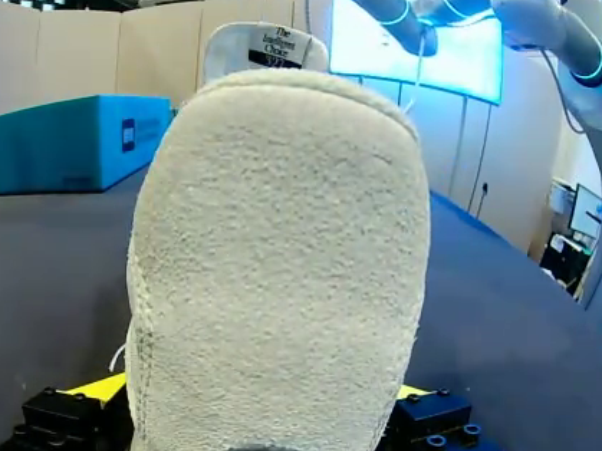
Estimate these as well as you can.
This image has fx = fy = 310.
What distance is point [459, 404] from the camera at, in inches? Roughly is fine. Close to 3 in.
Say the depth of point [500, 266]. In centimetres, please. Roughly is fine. The camera is 33 cm from point [500, 266].
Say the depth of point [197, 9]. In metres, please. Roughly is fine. Roughly 1.90 m from the viewpoint.
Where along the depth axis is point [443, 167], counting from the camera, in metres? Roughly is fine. Roughly 1.95 m from the viewpoint.
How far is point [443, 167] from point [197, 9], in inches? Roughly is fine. Just about 87 in.
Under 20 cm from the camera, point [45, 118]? No.
